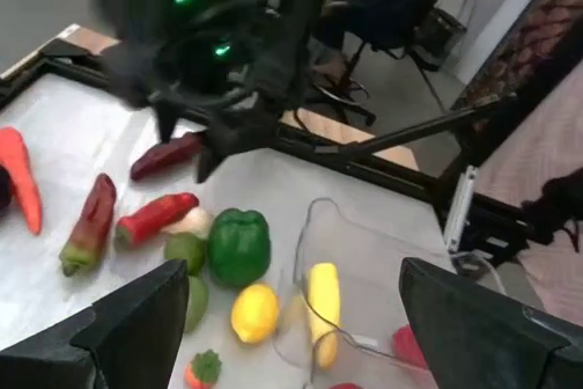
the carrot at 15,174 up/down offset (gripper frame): Down: 1.9 in.
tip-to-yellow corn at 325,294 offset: Right: 2.7 in, down: 7.6 in and forward: 11.7 in.
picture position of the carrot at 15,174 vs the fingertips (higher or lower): Higher.
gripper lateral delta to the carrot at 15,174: Left: 11.3 in.
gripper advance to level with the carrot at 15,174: 12.2 in.
